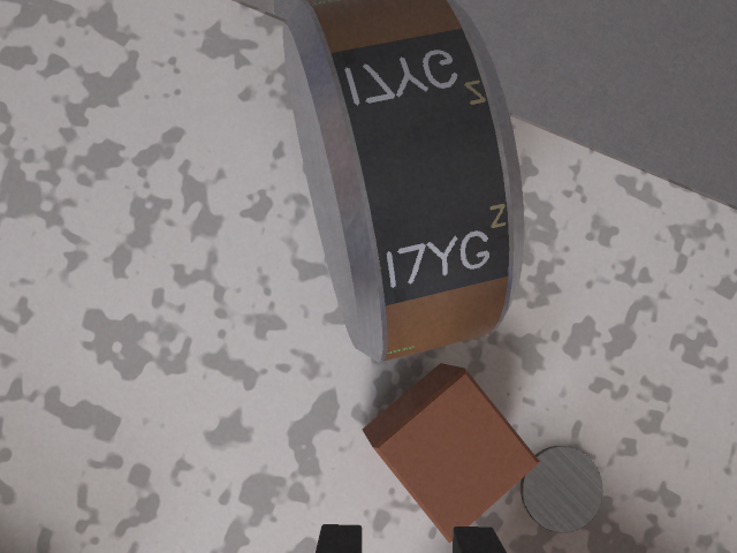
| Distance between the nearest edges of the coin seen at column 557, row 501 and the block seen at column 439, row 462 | 1 centimetre |
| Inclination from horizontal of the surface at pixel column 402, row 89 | 8° |
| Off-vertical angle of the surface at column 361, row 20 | 58° |
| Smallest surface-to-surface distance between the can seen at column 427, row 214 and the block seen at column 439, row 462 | 1 centimetre |
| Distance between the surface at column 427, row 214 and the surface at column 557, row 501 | 12 centimetres |
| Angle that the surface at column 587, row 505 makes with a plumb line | 90° |
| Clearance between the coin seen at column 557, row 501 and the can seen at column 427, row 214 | 5 centimetres |
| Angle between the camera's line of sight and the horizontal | 82° |
